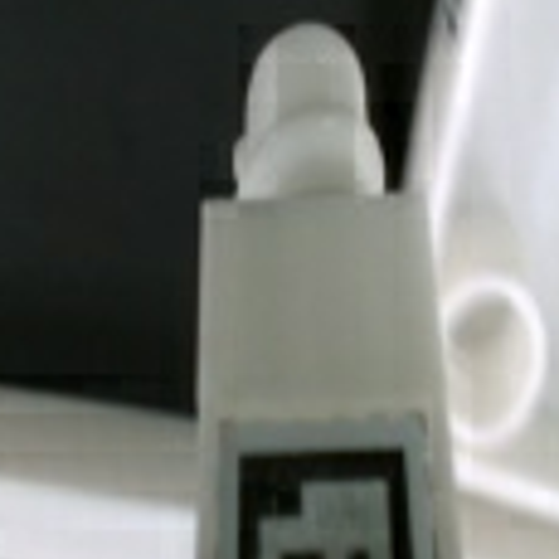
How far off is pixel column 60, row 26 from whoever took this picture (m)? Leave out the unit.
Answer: 0.235
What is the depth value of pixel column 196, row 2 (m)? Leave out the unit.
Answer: 0.231
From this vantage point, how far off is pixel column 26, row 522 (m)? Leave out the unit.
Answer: 0.244
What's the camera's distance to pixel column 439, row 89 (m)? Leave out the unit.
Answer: 0.230
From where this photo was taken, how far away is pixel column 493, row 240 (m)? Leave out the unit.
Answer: 0.242
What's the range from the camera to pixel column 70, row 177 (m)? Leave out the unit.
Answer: 0.246
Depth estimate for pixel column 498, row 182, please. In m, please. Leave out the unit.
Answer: 0.237
